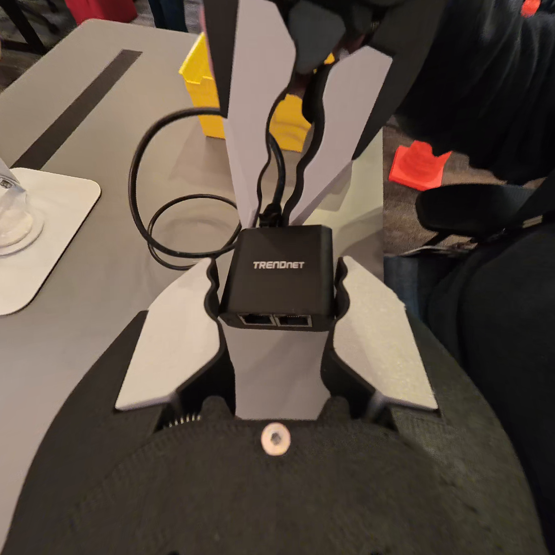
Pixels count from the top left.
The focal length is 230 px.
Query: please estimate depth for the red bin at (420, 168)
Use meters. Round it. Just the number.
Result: 1.31
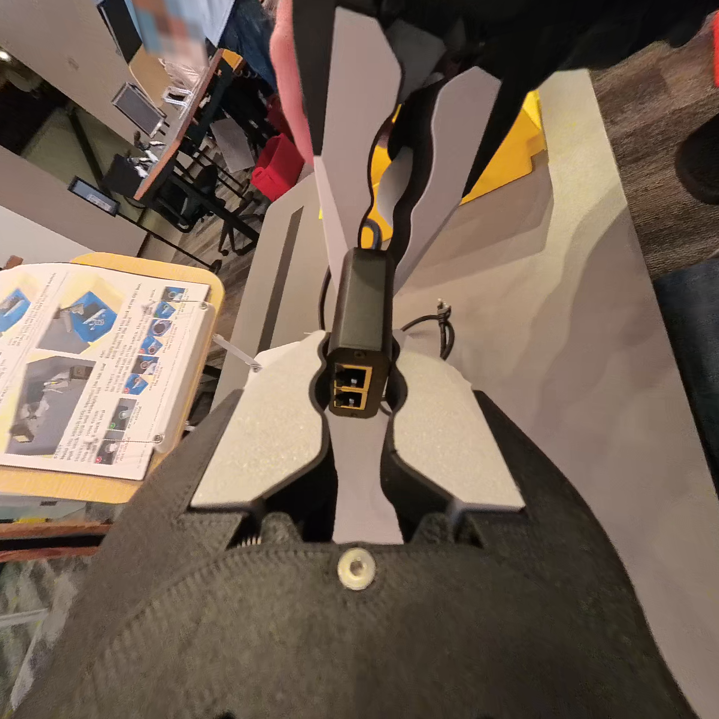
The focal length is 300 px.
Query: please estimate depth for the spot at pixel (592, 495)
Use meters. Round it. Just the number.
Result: 0.24
